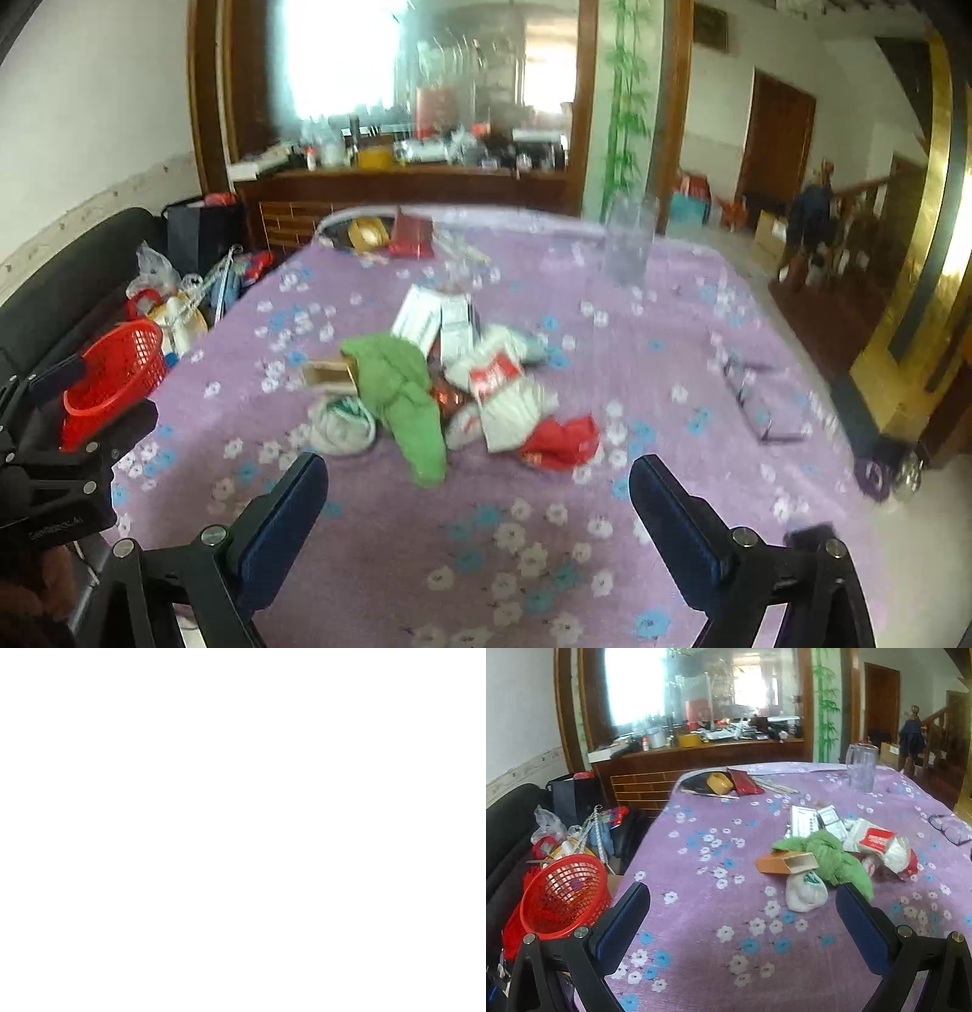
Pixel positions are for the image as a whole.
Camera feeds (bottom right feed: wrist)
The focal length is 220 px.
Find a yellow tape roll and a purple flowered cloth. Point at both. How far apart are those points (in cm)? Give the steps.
Yellow tape roll: pixel (720, 783), depth: about 62.5 cm
Purple flowered cloth: pixel (709, 938), depth: about 25.3 cm
Gap in the image plane: about 26.0 cm
Depth gap = 62.5 - 25.3 = 37.2 cm
Distance = sqrt(gap in the image plane^2 + depth gap^2) = sqrt(26.0^2 + 37.2^2) = 45.4 cm
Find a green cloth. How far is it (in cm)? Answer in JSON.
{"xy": [834, 861], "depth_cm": 28.8}
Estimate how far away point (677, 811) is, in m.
0.56
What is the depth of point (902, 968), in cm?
4.3
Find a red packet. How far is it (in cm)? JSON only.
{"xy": [745, 783], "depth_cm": 65.4}
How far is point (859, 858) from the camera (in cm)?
32.6
